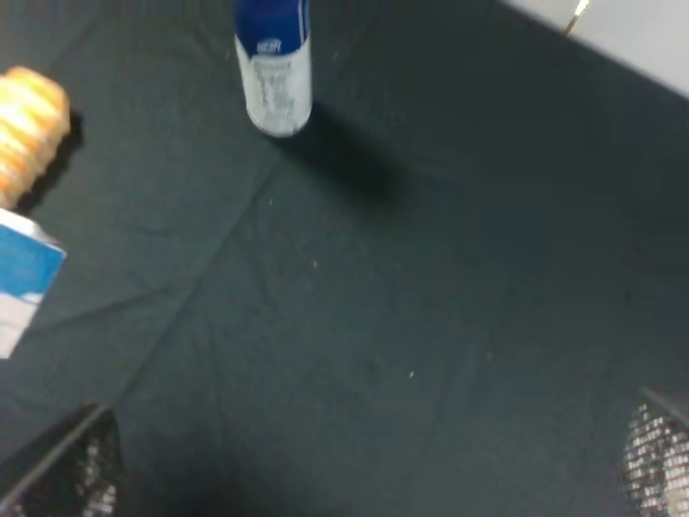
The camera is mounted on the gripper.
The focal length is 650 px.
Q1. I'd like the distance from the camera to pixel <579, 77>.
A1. 22.7 inches.

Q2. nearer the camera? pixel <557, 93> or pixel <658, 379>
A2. Pixel <658, 379>.

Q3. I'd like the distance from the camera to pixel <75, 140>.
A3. 20.4 inches.

